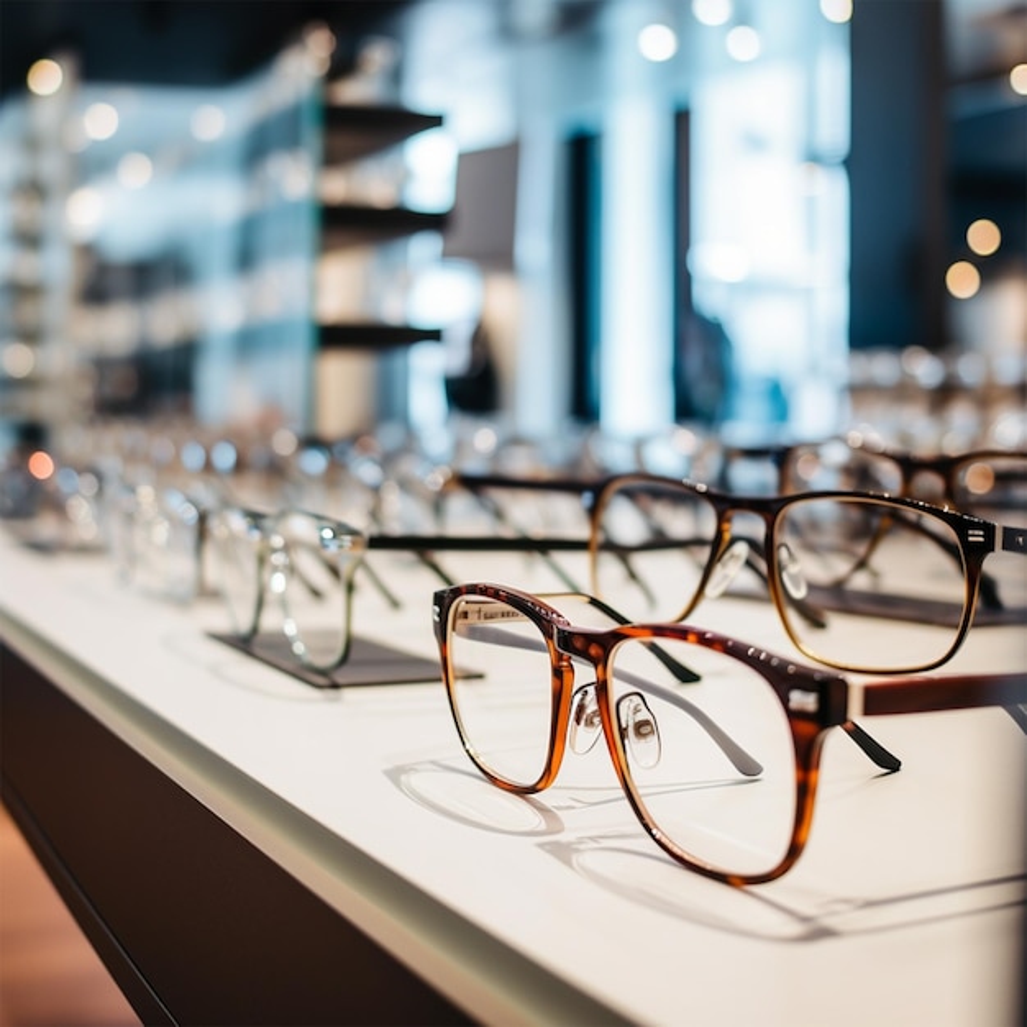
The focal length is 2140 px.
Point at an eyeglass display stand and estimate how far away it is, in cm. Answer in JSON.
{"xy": [345, 675], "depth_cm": 57.1}
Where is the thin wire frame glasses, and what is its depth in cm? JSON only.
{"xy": [291, 578], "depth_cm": 62.4}
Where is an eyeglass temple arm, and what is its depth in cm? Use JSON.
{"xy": [637, 683], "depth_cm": 45.1}
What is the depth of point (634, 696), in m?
0.45
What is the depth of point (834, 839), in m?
0.44
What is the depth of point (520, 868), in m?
0.42
